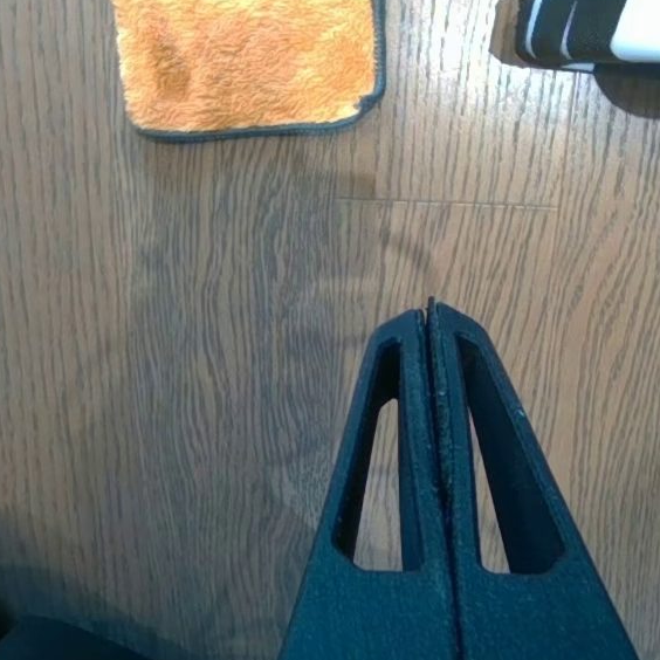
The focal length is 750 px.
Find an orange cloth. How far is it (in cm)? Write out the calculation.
Position in the image: (246, 18)
Edge pixels: (117, 35), (377, 35)
Size in pixels = 377 - 117 = 260 px
Real size ≈ 13.8 cm
Distance = focal length · real size / size in pixels = 750 · 13.8 / 260 = 39.8 cm
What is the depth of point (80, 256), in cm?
44.5
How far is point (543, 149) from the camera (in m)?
0.413
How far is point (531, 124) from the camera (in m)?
0.408
